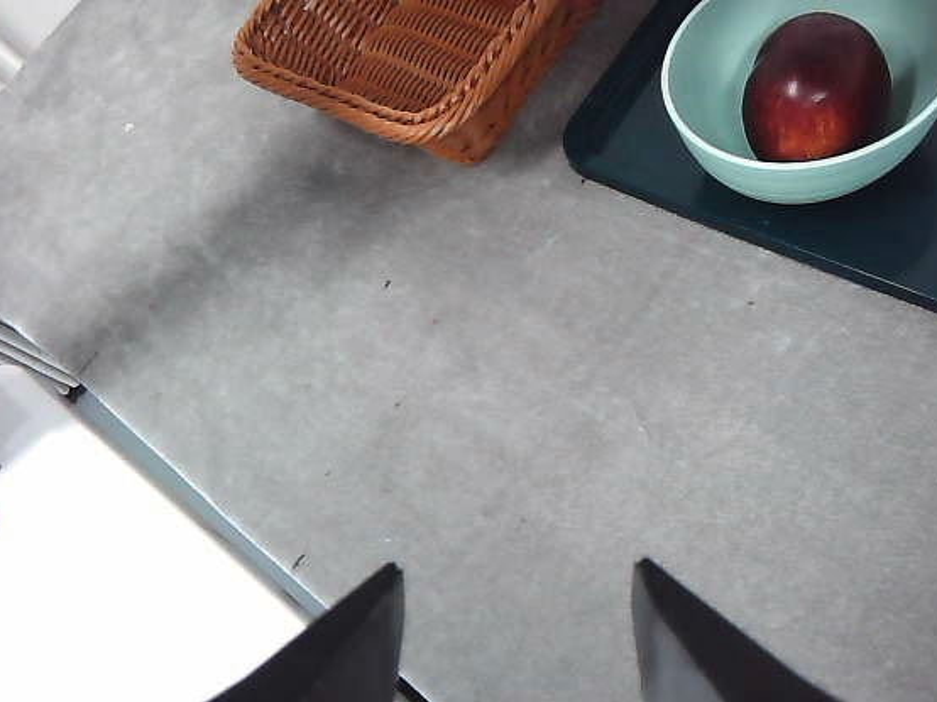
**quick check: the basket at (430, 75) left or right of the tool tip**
Left

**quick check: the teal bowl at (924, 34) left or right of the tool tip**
Right

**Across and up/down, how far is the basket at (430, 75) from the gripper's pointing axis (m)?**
Left 0.051 meters, then up 0.090 meters

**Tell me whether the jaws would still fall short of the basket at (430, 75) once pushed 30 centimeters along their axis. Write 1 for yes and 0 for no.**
1

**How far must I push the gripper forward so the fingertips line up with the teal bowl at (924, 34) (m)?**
0.253 meters

